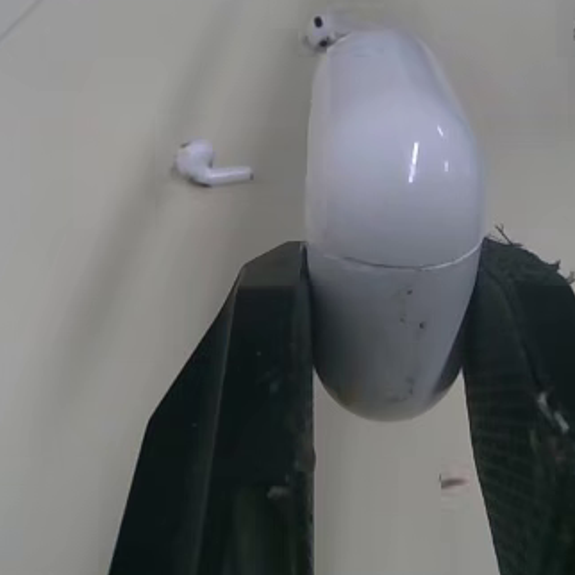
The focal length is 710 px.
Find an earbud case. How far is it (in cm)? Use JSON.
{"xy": [391, 218], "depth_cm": 7.2}
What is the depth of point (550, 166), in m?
0.287
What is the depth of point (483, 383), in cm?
7.6
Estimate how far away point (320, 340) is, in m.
0.083
